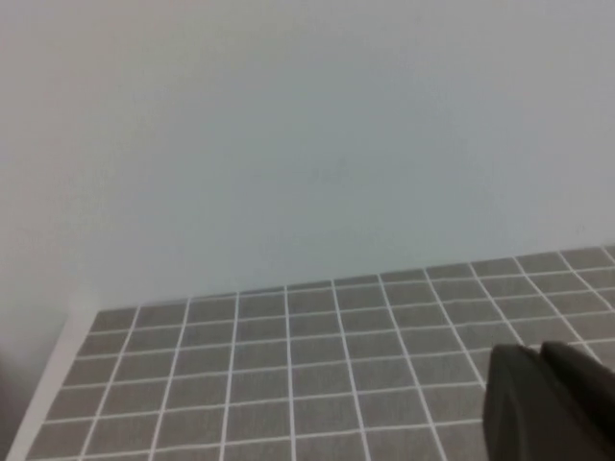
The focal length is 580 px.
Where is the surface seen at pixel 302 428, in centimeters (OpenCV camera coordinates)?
(-0.1, 13.8, 42.0)

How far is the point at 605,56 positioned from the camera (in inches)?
19.55

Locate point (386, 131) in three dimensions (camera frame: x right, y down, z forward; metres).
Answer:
(0.074, -0.095, 0.517)

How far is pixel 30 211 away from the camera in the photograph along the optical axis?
1.718 ft

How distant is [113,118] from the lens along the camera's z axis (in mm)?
493

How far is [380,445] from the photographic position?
0.402 metres

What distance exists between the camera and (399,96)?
0.501m

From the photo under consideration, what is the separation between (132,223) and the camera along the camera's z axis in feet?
1.777

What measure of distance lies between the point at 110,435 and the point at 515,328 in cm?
34.4

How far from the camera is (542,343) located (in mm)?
486

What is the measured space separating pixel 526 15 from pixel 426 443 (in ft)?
1.124

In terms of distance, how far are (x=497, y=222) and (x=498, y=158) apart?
0.228 feet

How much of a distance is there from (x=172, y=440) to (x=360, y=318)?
0.673ft

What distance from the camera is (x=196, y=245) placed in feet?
1.837

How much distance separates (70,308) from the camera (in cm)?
57.6

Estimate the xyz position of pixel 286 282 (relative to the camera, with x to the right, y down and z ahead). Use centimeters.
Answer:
(-1.8, 4.6, 59.2)

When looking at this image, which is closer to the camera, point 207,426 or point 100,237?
point 207,426

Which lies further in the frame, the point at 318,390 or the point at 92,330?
the point at 92,330

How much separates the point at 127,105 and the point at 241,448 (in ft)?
0.951

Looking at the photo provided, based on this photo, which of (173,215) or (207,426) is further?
(173,215)

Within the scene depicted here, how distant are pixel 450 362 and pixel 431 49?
259 mm
